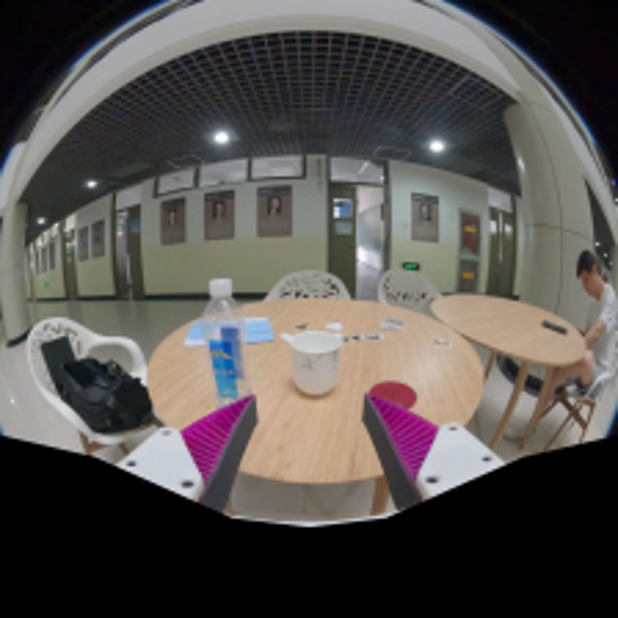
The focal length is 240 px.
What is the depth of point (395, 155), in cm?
352.2
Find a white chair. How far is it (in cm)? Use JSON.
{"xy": [122, 354], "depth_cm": 202.5}
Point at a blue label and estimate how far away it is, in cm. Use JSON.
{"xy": [224, 335], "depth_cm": 32.0}
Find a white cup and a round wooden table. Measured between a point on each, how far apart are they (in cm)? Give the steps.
White cup: at (315, 360), depth ~ 39.3 cm
Round wooden table: at (291, 420), depth ~ 36.0 cm
Difference across the image ~ 10.4 cm
Depth difference = 39.3 - 36.0 = 3.3 cm
Straight-line distance = sqrt(difference across the image**2 + depth difference**2) = sqrt(10.4**2 + 3.3**2) = 10.9 cm
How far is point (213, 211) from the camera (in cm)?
395.5
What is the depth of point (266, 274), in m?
4.33
